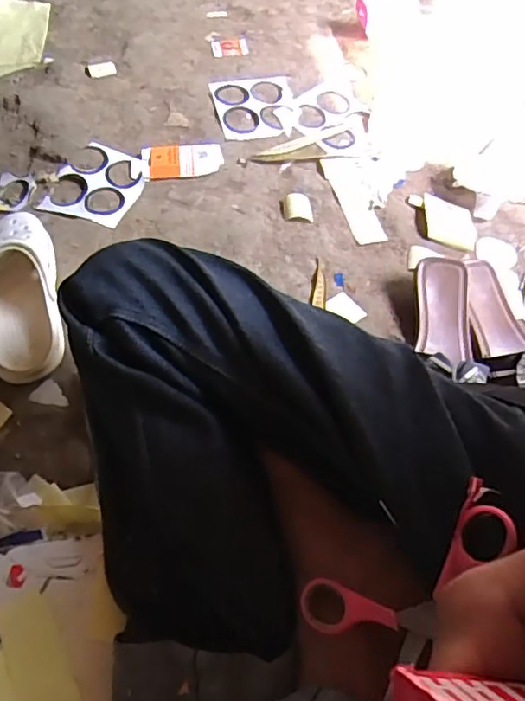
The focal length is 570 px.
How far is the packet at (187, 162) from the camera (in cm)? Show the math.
Edges: (144, 163), (224, 158)
Actual span ≈ 12.0 cm
Span in the image = sqrt((224 - 144)^2 + (163 - 158)^2) = 80 px
Distance from the camera = focal length * actual span / span in the image = 570 * 12.0 / 80 = 85.5 cm
